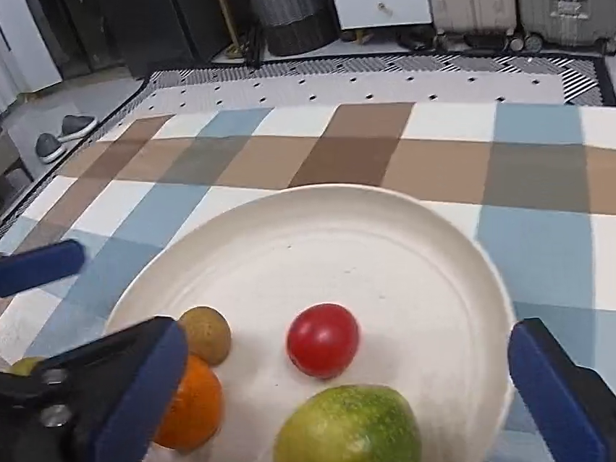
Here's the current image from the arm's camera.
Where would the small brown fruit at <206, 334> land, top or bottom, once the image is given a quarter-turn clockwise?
Top.
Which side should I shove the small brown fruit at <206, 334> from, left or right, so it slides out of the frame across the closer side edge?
Right.
